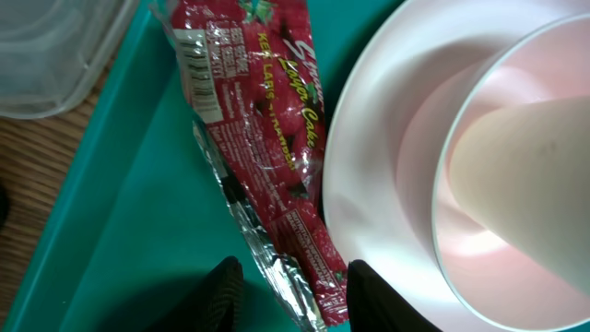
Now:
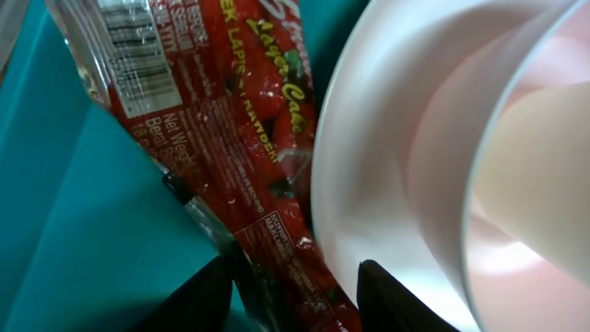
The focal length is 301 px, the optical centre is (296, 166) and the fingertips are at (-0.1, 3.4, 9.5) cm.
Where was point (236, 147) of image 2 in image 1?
[262, 156]
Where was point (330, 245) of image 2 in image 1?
[336, 226]
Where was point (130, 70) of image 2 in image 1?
[195, 88]
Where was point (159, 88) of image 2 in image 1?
[208, 106]
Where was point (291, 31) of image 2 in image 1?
[309, 69]
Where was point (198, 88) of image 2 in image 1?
[235, 109]
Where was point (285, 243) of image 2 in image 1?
[303, 234]
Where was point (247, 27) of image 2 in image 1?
[278, 63]
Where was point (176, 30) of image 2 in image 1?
[224, 62]
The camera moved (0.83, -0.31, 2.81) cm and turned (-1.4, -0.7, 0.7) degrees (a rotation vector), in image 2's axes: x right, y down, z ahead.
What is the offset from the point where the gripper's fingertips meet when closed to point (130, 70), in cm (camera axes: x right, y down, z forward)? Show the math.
Match in image 1: (195, 88)
Lens distortion: small
Without the rotation = (195, 88) rotated by (1.4, 0.7, -0.7) degrees = (197, 82)
Parallax in x = 197 − 130 = 67 px
Pixels from centre = 197 − 296 = -99 px
Depth = (focal length × move right − pixels from centre × move ahead) / parallax = (301 × 0.83 − (-99) × 2.81) / 67 = (249.83 − (-278.19)) / 67 = 528.02 / 67 = 7.9 cm
Right of the camera = (x − centre x) × depth / focal length = (130 − 296) × 7.9 / 301 = -4.4 cm
Down from the camera = (y − centre y) × depth / focal length = (70 − 166) × 7.9 / 301 = -2.5 cm
Offset = (right, down, depth) − fingertips = (-4.4, -2.5, 7.9) − (-0.1, 3.4, 9.5) = (-4.3, -5.9, -1.6) cm
Is that point where the fingertips would close? no
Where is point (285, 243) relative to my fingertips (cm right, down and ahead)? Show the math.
Match in image 1: (303, 234)
Lens distortion: small
Without the rotation = (303, 234) rotated by (1.4, 0.7, -0.7) degrees = (307, 226)
Parallax in x = 307 − 285 = 22 px
Pixels from centre = 307 − 296 = 11 px
Depth = (focal length × move right − pixels from centre × move ahead) / parallax = (301 × 0.83 − 11 × 2.81) / 22 = (249.83 − 30.91) / 22 = 218.92 / 22 = 10.0 cm
Right of the camera = (x − centre x) × depth / focal length = (285 − 296) × 10.0 / 301 = -0.4 cm
Down from the camera = (y − centre y) × depth / focal length = (243 − 166) × 10.0 / 301 = 2.6 cm
Offset = (right, down, depth) − fingertips = (-0.4, 2.6, 10.0) − (-0.1, 3.4, 9.5) = (-0.3, -0.8, 0.5) cm
Is that point where the fingertips would close? maybe
